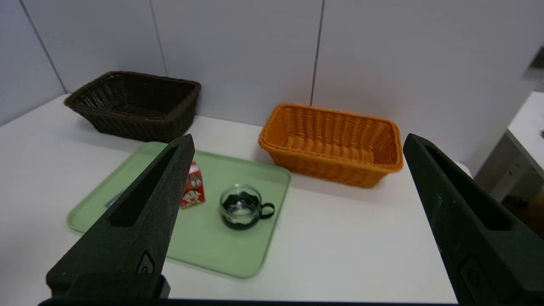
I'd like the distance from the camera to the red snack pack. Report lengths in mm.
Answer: 526mm
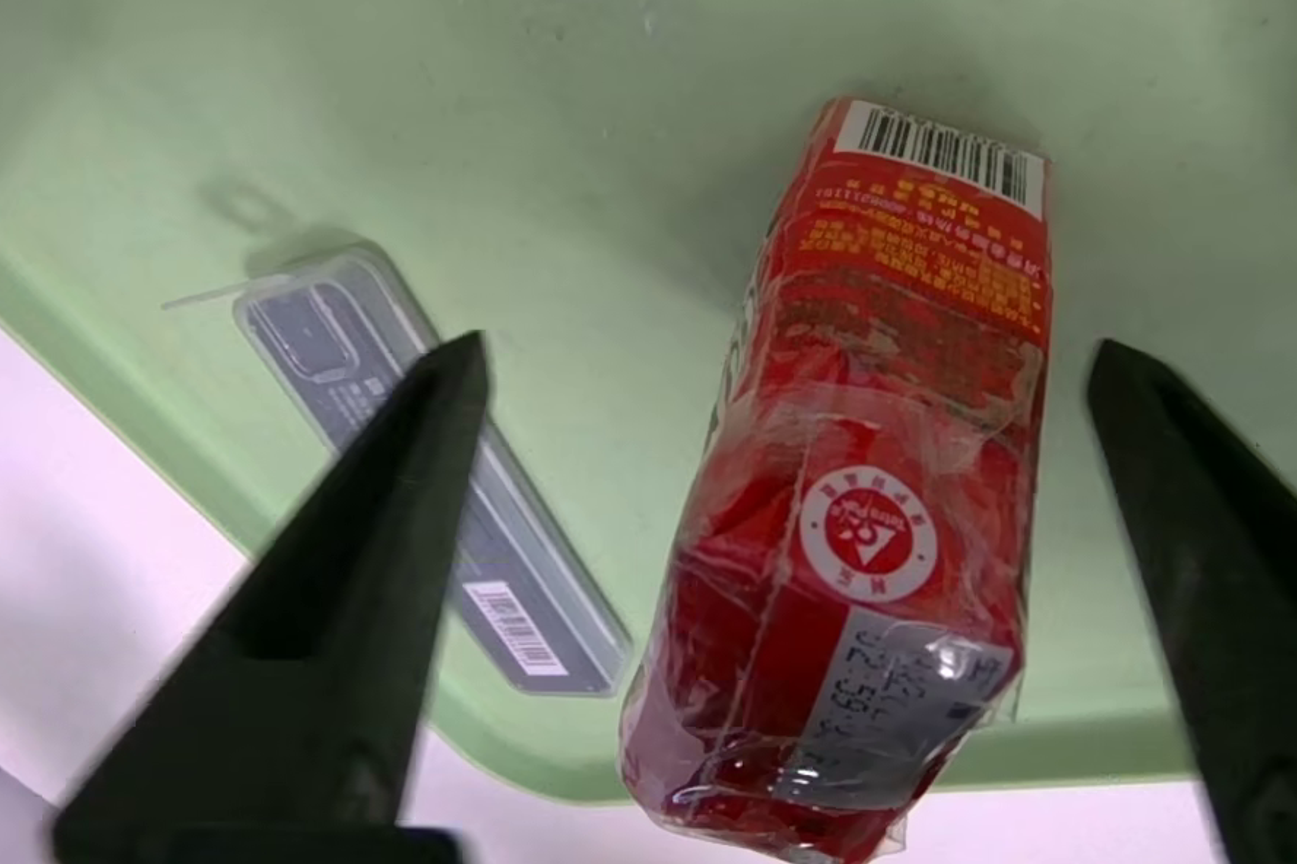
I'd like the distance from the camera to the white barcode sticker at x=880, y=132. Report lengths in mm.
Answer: 122mm
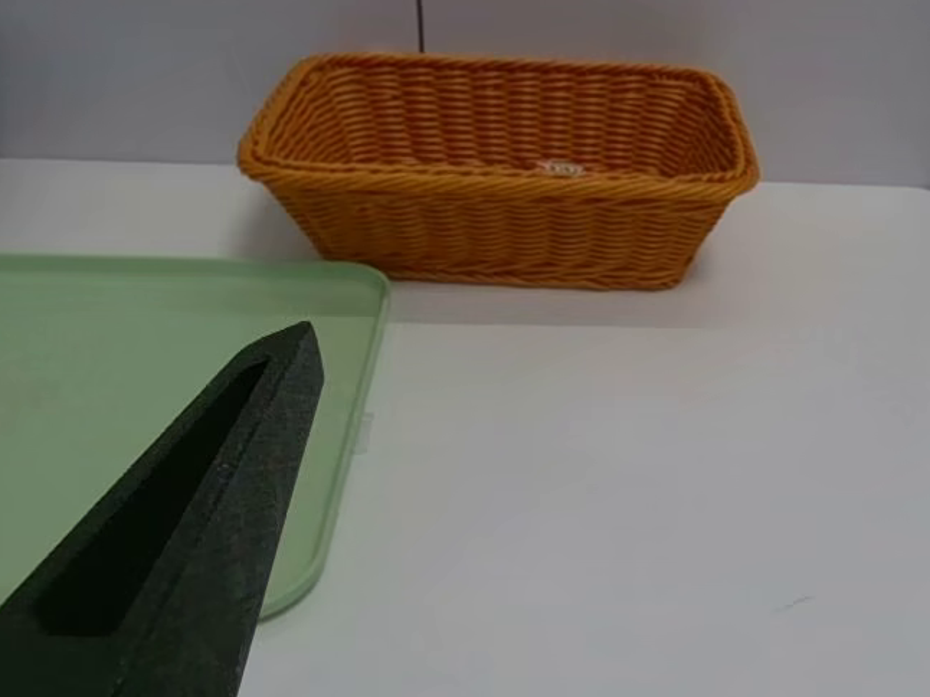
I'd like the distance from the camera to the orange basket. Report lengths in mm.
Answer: 518mm
